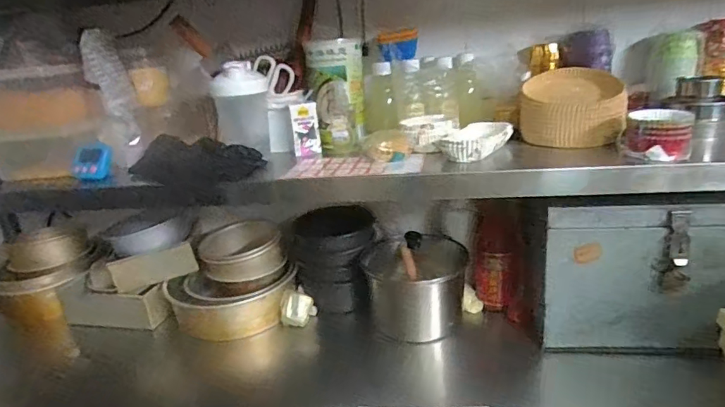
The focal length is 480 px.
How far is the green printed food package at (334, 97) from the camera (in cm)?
82.4
